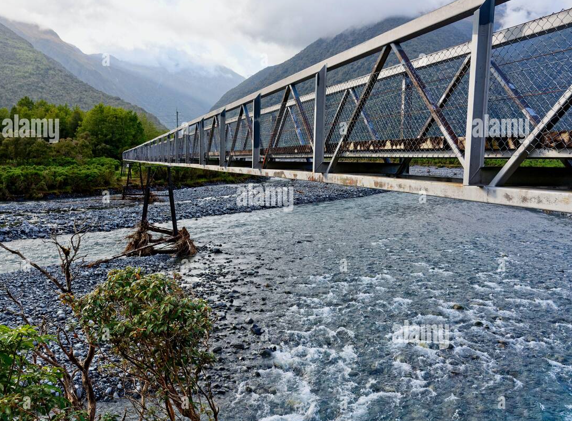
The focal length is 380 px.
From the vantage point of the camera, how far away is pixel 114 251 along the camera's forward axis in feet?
52.2

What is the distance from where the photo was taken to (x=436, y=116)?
3554 mm

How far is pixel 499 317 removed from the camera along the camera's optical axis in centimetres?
1015

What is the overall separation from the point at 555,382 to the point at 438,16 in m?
7.55

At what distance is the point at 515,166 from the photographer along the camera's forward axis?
306cm

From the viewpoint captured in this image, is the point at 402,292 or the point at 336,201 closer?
the point at 402,292

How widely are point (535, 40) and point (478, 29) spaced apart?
3.14 ft

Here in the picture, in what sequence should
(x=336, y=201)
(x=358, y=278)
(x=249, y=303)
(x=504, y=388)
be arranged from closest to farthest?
1. (x=504, y=388)
2. (x=249, y=303)
3. (x=358, y=278)
4. (x=336, y=201)

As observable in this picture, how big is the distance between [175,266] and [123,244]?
15.4 feet

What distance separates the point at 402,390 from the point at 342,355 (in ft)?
4.87

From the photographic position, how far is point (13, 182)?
30764mm

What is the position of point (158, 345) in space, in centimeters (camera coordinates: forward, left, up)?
(427, 149, -159)

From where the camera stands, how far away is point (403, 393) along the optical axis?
277 inches

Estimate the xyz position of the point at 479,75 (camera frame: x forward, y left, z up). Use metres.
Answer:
(3.18, -1.57, 1.09)

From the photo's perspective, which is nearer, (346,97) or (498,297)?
(346,97)

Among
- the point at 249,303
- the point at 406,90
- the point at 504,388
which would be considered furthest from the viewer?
the point at 249,303

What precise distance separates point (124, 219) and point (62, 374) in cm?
2060

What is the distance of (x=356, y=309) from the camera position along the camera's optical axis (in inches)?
415

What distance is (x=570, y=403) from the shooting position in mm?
6950

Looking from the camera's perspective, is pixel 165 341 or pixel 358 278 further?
pixel 358 278

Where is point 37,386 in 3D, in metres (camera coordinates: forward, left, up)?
(3.07, 2.14, -1.52)

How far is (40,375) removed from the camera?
129 inches

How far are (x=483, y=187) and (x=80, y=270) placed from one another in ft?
43.1
